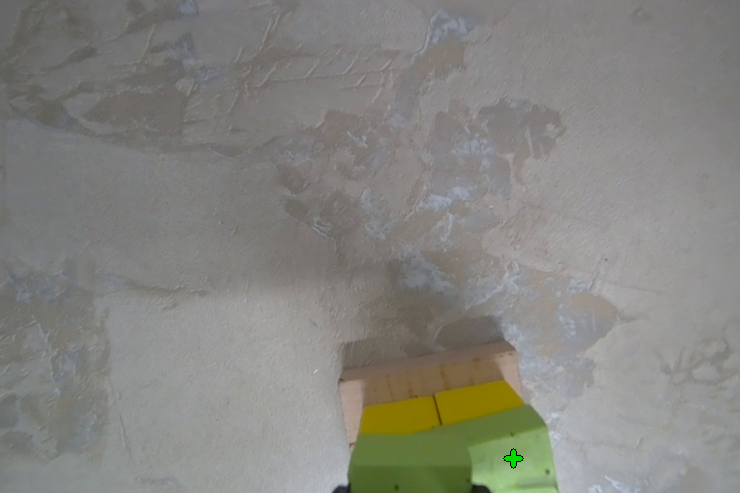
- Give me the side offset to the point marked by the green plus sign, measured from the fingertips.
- Right by 3.0cm
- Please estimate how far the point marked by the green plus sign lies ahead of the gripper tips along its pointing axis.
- Approximately 1.0cm
